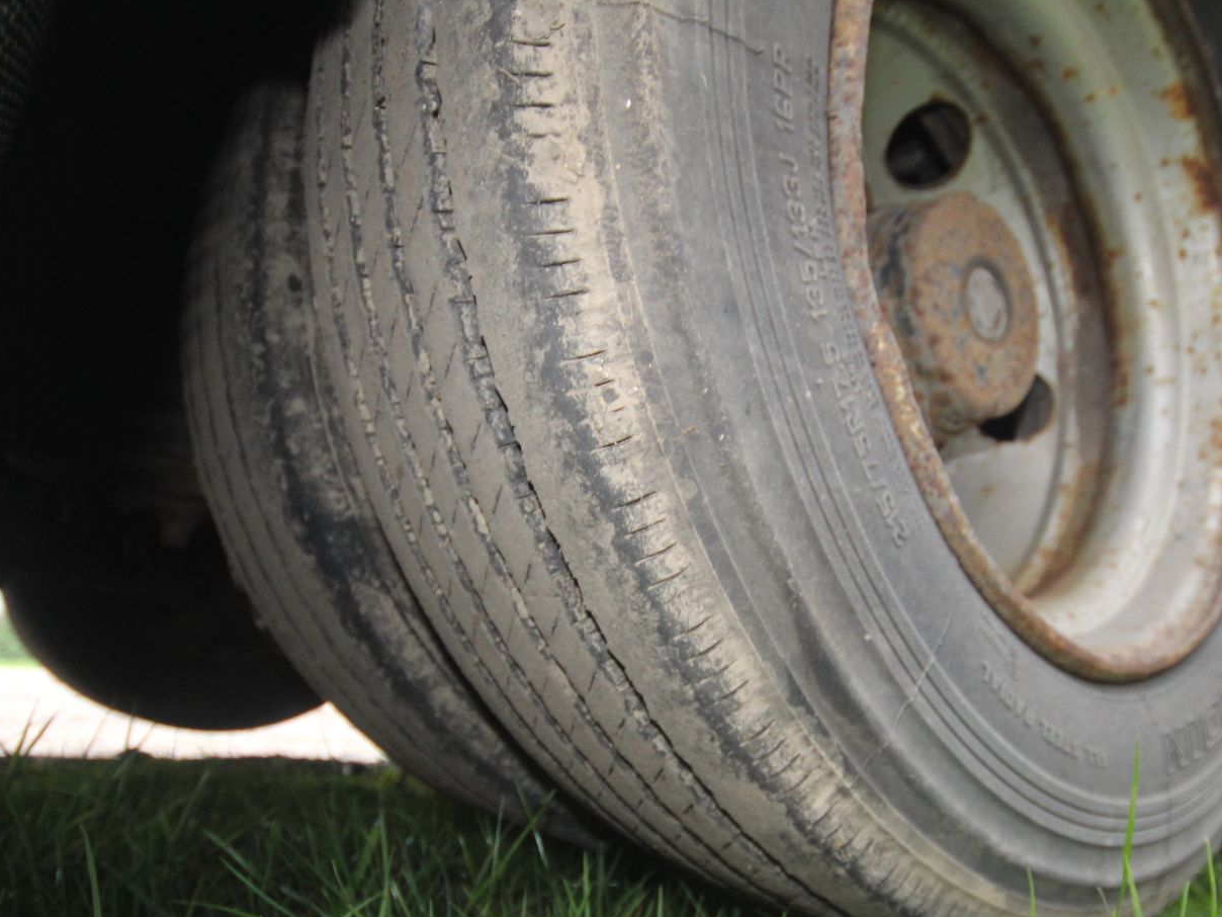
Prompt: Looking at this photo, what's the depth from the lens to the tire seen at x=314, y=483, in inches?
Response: approximately 38.4 in

